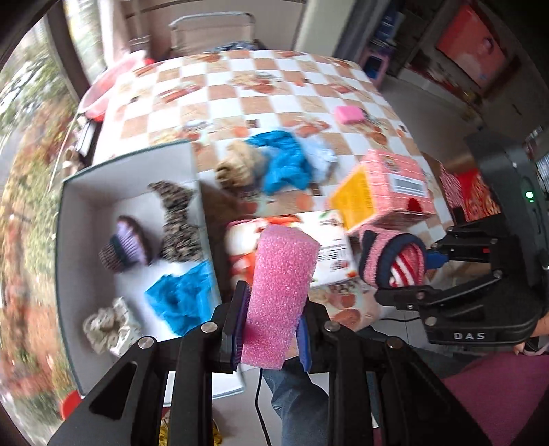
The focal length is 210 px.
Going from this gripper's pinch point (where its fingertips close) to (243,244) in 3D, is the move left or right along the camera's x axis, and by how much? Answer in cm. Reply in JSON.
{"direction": "left", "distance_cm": 2.8}

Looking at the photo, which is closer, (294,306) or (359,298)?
(294,306)

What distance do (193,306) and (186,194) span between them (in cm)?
13.3

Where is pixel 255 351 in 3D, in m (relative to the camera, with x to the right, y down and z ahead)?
(-0.006, 0.055, 0.089)

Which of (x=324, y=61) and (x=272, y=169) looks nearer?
(x=272, y=169)

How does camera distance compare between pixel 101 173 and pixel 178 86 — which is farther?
pixel 178 86

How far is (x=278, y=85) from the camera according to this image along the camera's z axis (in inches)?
16.30

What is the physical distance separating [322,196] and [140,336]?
0.349m

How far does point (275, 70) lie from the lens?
1.425 ft

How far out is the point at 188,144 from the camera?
228 mm

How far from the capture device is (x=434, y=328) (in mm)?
85

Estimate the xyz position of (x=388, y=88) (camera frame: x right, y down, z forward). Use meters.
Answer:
(1.198, -1.461, 1.480)

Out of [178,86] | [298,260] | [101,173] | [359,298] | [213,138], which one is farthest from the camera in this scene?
[178,86]

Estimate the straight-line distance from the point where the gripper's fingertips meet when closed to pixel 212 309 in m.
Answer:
0.120

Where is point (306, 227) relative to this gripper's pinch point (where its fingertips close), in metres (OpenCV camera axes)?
(0.044, -0.042, 0.115)

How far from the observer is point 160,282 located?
0.223 meters

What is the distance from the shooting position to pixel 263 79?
41.5 centimetres

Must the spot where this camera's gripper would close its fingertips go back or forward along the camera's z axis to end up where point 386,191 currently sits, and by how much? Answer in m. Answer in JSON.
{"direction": "forward", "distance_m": 0.048}

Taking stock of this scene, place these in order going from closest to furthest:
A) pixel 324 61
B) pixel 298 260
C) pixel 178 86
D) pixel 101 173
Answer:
pixel 298 260 < pixel 101 173 < pixel 178 86 < pixel 324 61

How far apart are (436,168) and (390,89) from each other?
5.230 feet

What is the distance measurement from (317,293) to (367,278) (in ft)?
0.468

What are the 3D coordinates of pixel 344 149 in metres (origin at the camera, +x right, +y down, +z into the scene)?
(0.150, -0.170, 0.379)

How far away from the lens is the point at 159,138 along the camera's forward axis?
32.5 centimetres

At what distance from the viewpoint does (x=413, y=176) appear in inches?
7.58

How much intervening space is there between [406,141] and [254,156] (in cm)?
43.0

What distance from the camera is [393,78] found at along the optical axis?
1598 mm

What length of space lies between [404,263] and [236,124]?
0.360 m
